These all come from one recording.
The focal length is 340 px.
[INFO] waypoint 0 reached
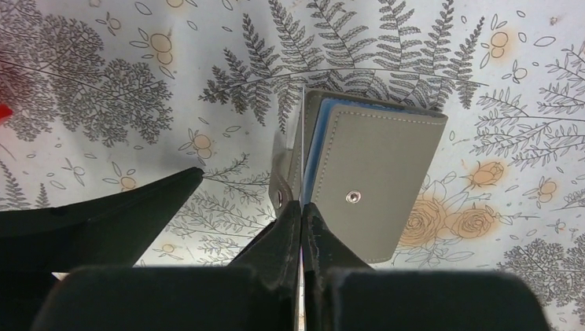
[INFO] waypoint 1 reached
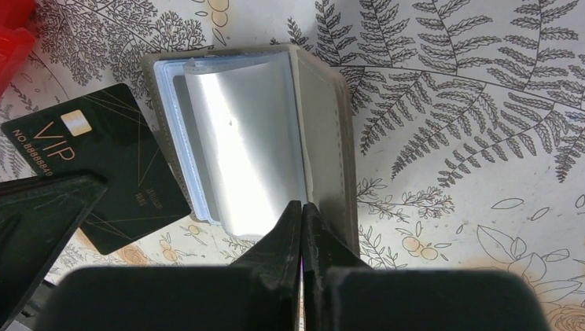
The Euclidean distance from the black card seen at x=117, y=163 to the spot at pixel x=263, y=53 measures 9.5 centimeters.
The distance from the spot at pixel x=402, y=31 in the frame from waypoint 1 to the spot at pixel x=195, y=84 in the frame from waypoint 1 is 8.6 centimeters.
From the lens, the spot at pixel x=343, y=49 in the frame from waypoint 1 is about 14.1 centimeters away.
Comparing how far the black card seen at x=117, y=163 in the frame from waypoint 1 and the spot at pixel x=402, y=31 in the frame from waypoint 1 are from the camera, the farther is the black card seen at x=117, y=163 in the frame from waypoint 1.
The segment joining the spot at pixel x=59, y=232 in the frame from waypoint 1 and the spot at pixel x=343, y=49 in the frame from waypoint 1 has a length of 16.0 centimeters.
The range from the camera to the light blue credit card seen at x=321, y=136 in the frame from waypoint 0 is 17.4 centimeters.
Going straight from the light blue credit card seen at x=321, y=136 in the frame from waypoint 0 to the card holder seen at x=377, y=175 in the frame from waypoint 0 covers 4.2 centimeters.
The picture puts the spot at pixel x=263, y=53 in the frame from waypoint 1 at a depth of 15.0 centimeters.
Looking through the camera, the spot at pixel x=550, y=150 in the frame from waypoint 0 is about 20.5 centimeters away.
